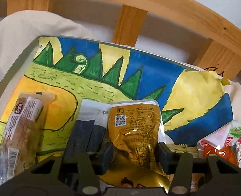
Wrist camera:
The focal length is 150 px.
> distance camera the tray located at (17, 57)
Around 208 mm
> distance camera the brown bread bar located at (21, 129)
Around 141 mm
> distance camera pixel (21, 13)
Around 219 mm
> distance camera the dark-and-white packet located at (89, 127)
Around 175 mm
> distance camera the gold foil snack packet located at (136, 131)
Around 152 mm
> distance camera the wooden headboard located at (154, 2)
Around 223 mm
